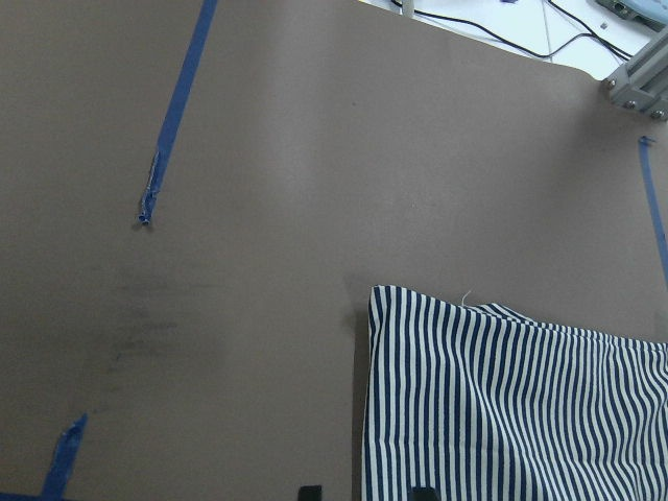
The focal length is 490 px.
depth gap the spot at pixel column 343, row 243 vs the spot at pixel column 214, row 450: 7.0cm.
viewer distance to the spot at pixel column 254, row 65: 35.5cm.
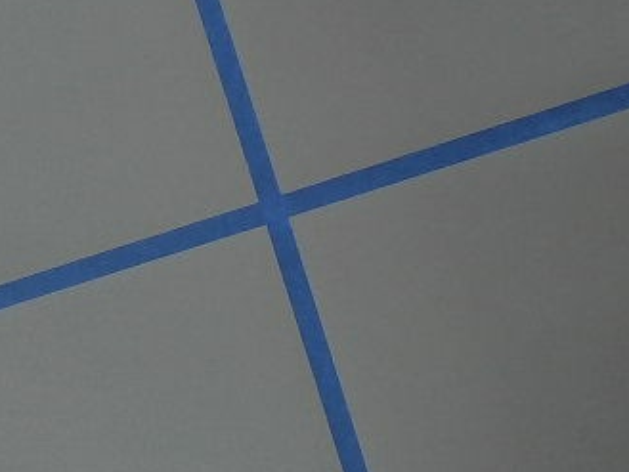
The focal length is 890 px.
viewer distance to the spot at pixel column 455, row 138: 36.9cm.
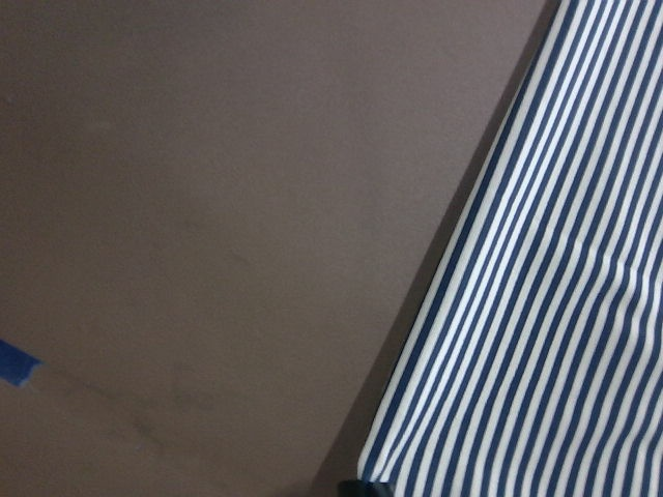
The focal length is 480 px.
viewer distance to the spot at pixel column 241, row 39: 16.7cm.
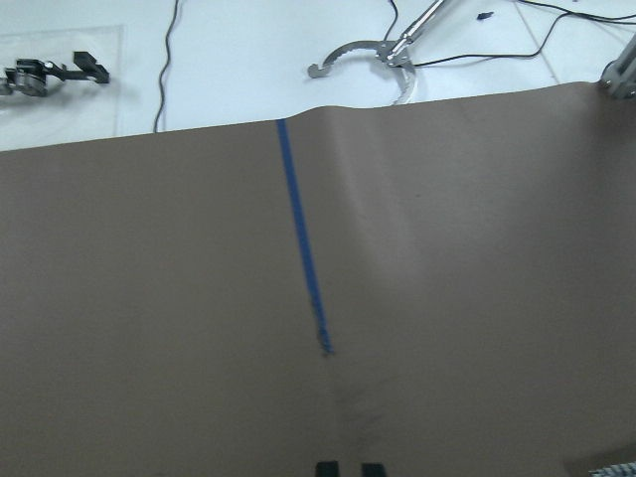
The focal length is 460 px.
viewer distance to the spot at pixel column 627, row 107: 50.3cm.
